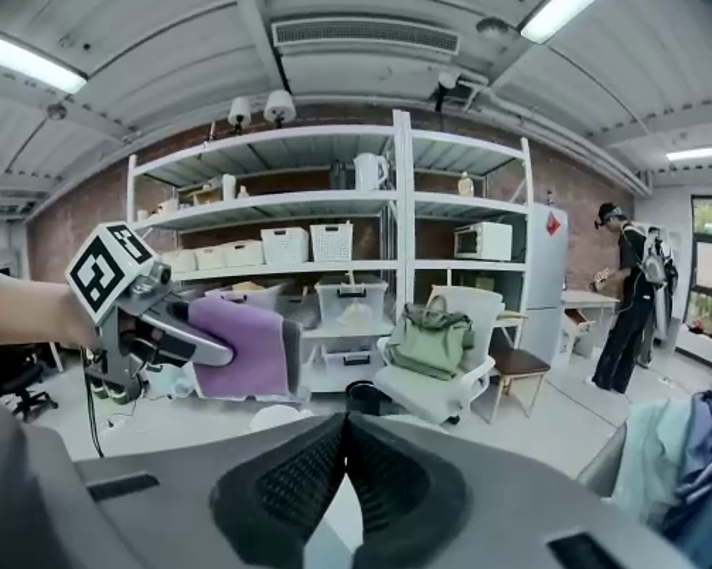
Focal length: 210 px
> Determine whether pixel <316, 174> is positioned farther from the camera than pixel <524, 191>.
Yes.
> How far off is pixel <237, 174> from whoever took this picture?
Approx. 1.68 m.
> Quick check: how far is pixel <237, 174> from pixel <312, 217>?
Approx. 0.80 m.
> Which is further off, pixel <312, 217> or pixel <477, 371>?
Pixel <312, 217>.
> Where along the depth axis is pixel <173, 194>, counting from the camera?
Approx. 1.64 m.
